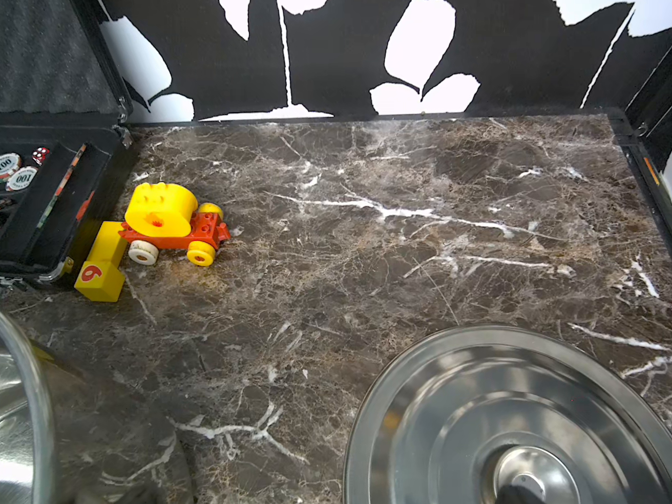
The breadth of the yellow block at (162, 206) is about 6 cm.
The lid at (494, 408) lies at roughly 28 cm from the camera.
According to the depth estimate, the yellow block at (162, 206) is 33 cm from the camera.
